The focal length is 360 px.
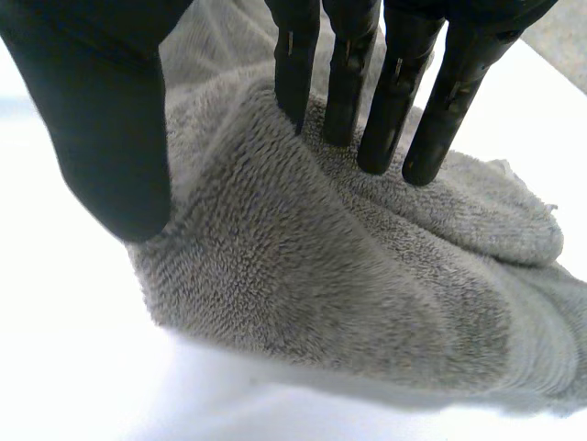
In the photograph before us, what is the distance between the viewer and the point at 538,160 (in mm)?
393

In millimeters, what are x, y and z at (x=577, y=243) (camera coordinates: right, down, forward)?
(258, 23, 321)

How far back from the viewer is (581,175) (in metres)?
0.405

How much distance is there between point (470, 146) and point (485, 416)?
0.243 meters

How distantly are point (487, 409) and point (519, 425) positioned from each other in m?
0.024

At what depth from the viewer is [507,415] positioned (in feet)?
0.834

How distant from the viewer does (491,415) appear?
0.253 meters

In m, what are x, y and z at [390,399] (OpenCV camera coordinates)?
(0.069, 0.125, 0.248)

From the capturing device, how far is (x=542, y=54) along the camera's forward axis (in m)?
0.676

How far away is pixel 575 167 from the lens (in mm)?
414

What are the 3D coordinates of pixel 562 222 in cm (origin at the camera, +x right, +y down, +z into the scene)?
(25.3, 0.5, 33.3)

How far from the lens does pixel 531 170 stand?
1.228 feet

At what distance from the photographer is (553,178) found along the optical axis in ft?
1.242

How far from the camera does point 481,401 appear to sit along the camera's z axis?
0.838ft
